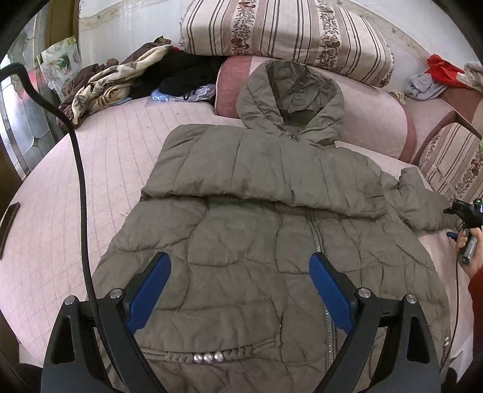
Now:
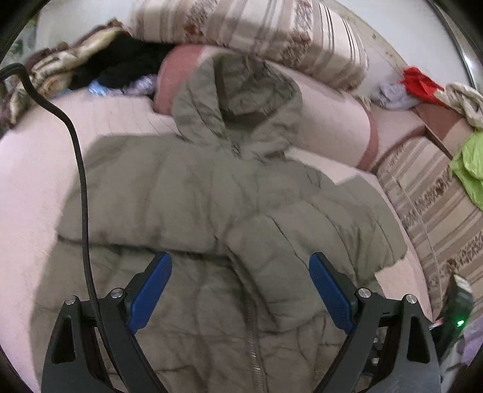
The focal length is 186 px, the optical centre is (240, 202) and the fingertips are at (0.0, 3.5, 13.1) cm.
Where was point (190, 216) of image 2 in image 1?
[270, 173]
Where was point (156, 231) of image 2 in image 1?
[244, 181]
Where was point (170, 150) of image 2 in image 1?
[244, 133]
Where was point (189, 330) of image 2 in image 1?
[269, 266]
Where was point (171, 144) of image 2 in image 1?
[244, 130]
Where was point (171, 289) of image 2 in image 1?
[254, 229]
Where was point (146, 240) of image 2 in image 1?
[235, 189]
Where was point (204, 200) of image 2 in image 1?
[278, 165]
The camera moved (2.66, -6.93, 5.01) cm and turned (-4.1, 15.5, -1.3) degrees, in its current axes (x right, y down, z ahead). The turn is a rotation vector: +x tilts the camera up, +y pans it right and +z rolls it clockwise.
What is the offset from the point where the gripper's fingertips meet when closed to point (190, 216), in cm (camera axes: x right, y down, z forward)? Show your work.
Match in image 1: (270, 173)
Lens distortion: small
With the camera's turn undone = (270, 173) rotated by (4.1, -15.5, 1.3) degrees = (220, 159)
Disparity in y = 159 - 216 = -57 px
Pixels from centre = 159 - 202 = -43 px
Depth = (focal length · move down - pixels from centre · move ahead) / disparity = (186 · (-6.93) - (-43) · 5.01) / (-57) = (-1288.98 - (-215.43)) / (-57) = -1073.55 / (-57) = 18.8 cm
Right of the camera ≈ -5.3 cm
Down from the camera ≈ 1.5 cm
From the fingertips = (right, down, depth) - fingertips = (-5.3, 1.5, 18.8) - (0.0, 3.5, 13.1) = (-5.3, -2.0, 5.7) cm
Would the fingertips close on that exact spot? no
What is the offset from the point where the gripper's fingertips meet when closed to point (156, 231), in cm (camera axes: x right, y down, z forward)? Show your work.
Match in image 1: (244, 181)
Lens distortion: small
With the camera's turn undone = (244, 181) rotated by (4.1, -15.5, 1.3) degrees = (193, 166)
Disparity in y = 166 - 231 = -65 px
Pixels from centre = 166 - 202 = -36 px
Depth = (focal length · move down - pixels from centre · move ahead) / disparity = (186 · (-6.93) - (-36) · 5.01) / (-65) = (-1288.98 - (-180.36)) / (-65) = -1108.62 / (-65) = 17.1 cm
Right of the camera ≈ -8.4 cm
Down from the camera ≈ 2.9 cm
From the fingertips = (right, down, depth) - fingertips = (-8.4, 2.9, 17.1) - (0.0, 3.5, 13.1) = (-8.4, -0.6, 4.0) cm
Would the fingertips close on that exact spot? no
